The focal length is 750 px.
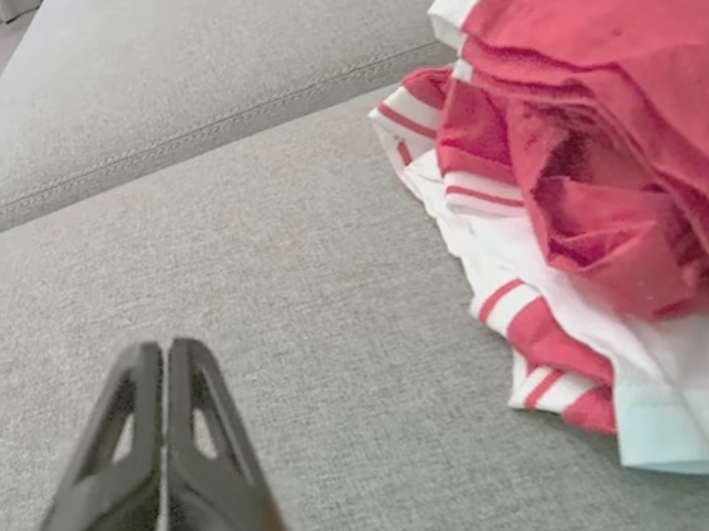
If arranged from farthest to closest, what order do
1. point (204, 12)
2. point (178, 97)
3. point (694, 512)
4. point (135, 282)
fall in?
point (204, 12), point (178, 97), point (135, 282), point (694, 512)

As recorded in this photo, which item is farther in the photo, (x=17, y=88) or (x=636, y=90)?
(x=17, y=88)

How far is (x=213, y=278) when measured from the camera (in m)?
0.287

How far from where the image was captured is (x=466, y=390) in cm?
21.6

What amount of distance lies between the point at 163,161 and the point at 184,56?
11.2cm

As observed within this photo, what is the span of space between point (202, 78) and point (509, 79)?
415 millimetres

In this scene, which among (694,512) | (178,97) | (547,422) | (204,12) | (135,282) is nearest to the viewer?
(694,512)

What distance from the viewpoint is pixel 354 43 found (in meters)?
0.589

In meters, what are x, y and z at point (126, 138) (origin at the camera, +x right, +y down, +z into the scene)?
(-0.176, -0.101, 0.572)

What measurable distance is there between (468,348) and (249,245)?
10.8 centimetres

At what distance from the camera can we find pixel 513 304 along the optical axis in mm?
220

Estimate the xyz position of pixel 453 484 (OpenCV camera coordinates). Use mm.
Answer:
(23, 54, 193)

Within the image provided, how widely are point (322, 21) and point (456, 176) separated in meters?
0.385

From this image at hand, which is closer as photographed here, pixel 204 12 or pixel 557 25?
pixel 557 25

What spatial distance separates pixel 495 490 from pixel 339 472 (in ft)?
0.125

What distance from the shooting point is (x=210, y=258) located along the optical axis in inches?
11.83

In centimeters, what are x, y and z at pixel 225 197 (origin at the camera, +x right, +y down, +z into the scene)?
(-6.0, -3.2, 35.0)

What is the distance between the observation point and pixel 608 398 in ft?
0.626

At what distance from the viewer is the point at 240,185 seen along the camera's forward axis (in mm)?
358

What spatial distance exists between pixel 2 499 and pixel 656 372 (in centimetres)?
18.0

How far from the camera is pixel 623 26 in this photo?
0.722 feet

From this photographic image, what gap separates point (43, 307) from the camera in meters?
0.300

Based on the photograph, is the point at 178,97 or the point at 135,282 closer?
the point at 135,282
